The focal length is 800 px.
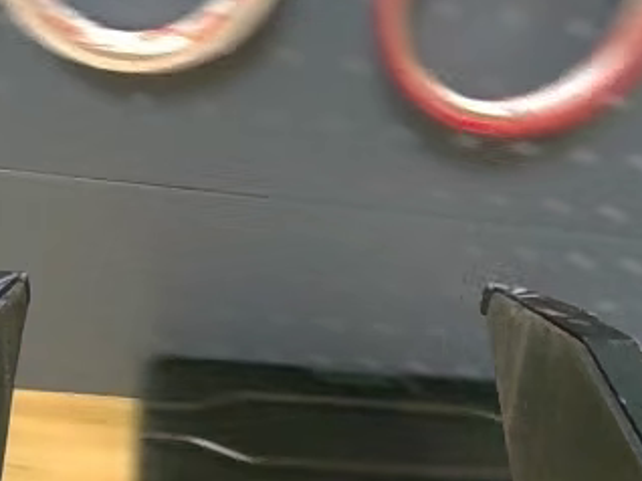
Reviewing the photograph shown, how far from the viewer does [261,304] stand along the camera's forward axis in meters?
0.341

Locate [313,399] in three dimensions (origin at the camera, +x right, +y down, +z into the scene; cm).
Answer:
(-0.4, 7.2, 36.9)

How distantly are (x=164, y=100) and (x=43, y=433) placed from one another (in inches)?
6.91

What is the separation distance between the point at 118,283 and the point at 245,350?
0.222ft

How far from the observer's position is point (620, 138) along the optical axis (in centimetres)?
32.0

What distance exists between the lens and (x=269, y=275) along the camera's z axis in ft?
1.089

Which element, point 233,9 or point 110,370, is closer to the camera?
point 233,9

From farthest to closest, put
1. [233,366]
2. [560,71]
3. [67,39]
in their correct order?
1. [233,366]
2. [560,71]
3. [67,39]

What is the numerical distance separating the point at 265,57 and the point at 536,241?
14.2cm

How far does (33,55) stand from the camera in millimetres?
255

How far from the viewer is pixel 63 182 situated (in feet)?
0.949

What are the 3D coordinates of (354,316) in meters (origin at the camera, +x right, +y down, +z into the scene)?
(0.013, 0.033, 0.354)

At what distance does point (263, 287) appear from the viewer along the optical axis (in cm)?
33.6

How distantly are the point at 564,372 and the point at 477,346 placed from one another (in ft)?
0.913

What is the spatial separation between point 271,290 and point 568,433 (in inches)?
9.43

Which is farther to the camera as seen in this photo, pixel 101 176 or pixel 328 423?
pixel 328 423

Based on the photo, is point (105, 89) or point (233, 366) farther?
point (233, 366)

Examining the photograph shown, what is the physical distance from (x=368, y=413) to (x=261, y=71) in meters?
0.172

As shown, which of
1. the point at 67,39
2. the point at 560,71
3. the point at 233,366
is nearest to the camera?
the point at 67,39

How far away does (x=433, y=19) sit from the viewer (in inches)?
10.84

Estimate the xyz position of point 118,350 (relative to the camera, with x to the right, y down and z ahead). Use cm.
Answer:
(-9.0, 4.8, 34.5)

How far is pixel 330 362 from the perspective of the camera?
371mm

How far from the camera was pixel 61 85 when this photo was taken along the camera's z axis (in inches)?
10.42
